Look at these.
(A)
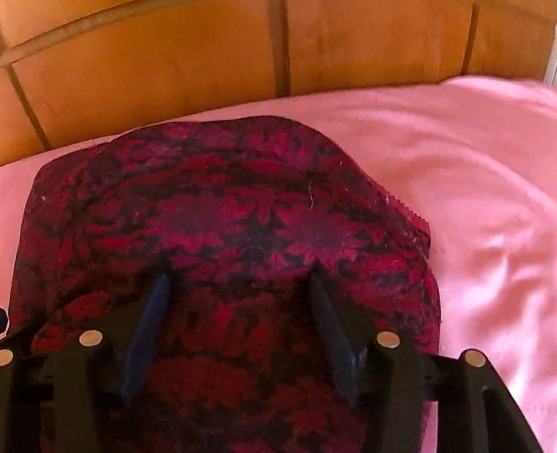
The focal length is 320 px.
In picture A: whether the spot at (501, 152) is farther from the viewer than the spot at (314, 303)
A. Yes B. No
A
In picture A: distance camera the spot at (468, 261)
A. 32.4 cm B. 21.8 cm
B
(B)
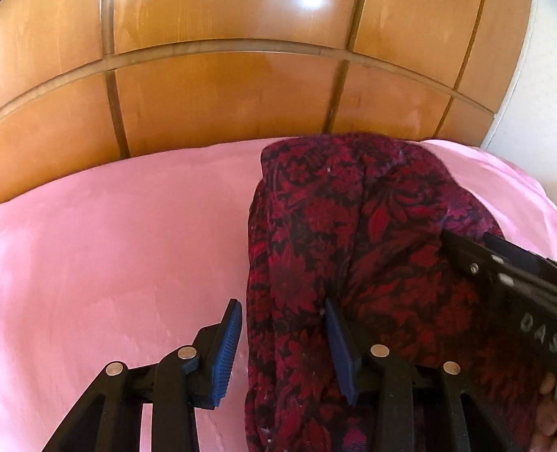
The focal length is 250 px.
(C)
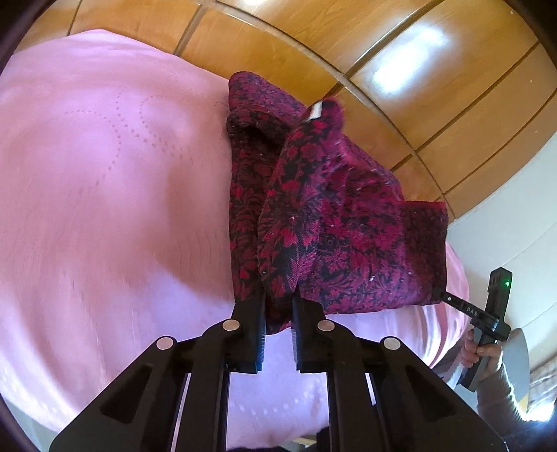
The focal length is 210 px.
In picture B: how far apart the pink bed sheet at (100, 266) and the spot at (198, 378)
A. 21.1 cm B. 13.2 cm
A
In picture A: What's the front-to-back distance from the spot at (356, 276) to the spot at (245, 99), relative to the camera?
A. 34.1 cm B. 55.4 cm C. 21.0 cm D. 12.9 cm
A
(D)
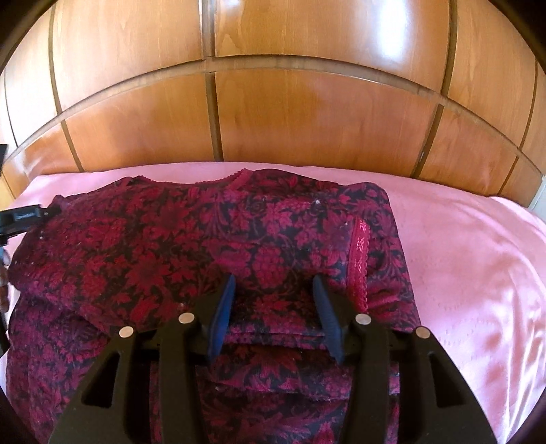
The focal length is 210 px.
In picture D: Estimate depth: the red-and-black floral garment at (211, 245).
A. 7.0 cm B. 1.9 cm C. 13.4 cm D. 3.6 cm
C
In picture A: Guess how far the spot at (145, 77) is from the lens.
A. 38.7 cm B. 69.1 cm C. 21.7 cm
A
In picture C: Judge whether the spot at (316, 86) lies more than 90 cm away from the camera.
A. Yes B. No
B
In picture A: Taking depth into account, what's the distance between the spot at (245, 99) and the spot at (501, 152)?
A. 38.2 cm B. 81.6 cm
A
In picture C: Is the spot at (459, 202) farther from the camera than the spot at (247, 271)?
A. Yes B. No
A
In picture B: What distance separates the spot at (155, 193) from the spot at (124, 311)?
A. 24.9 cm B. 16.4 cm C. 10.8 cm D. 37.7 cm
B
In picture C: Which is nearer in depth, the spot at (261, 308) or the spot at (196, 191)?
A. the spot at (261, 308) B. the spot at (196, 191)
A
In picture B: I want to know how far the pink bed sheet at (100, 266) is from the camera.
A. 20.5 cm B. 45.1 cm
A
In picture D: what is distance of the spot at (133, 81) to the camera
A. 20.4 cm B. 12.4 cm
A
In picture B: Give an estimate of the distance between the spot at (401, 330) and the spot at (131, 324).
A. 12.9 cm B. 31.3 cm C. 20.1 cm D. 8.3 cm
C
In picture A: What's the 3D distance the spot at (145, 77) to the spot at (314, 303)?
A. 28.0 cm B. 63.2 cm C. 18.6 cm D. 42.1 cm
D
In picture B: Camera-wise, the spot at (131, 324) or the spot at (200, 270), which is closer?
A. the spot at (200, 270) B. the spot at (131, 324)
B
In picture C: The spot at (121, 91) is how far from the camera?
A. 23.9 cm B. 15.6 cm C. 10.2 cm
B
